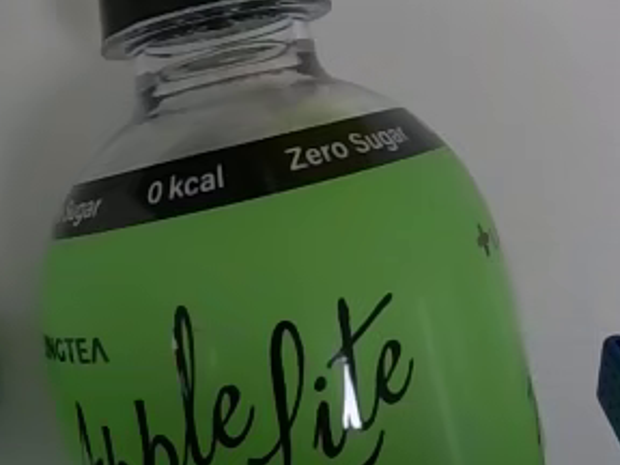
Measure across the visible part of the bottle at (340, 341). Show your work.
Physical span: about 5.7 cm
Endpoints: (56, 403), (513, 305)
Span in the image = sqrt((513 - 56)^2 + (403 - 305)^2) = 467 px
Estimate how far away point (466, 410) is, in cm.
9.4
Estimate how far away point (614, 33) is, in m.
0.173
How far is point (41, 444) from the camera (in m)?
0.137
